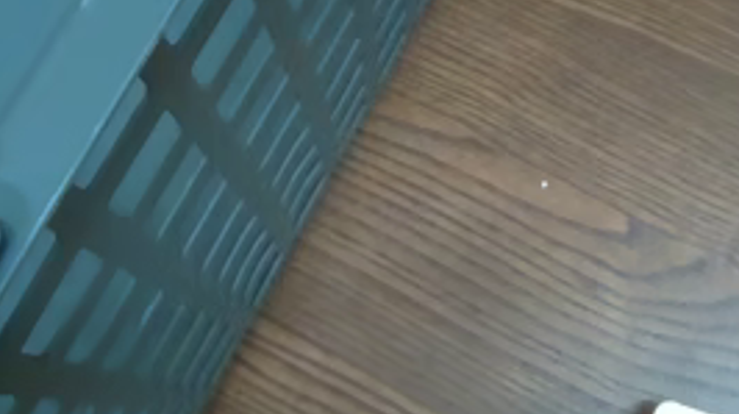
Please tell me the depth of the spot at [54, 226] as seen from the camera. In m, please.

0.211 m

Tell me how far into the scene the spot at [154, 257] sits, measured from the camera. In m, please.

0.269 m

Let me know the depth of the spot at [640, 59]. In m, please.

0.431 m

How far back from the lens is the spot at [562, 4]? In m, please.

0.446 m

How much distance separates the camera from the spot at [379, 301]? In m, please.

0.417 m

Camera-to-spot at [604, 295] range? In m, please.

0.402 m

